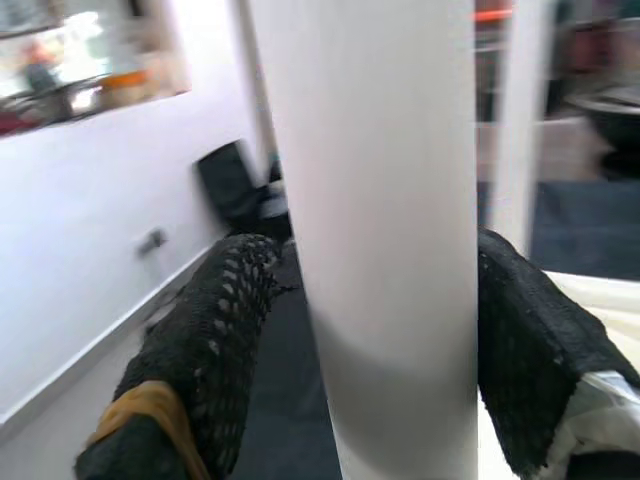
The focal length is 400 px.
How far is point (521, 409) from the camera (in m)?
0.066
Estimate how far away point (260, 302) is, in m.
0.079
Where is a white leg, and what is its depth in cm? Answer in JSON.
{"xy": [375, 231], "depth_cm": 6.1}
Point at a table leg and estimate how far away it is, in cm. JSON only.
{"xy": [385, 249], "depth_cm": 6.1}
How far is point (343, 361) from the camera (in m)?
0.072
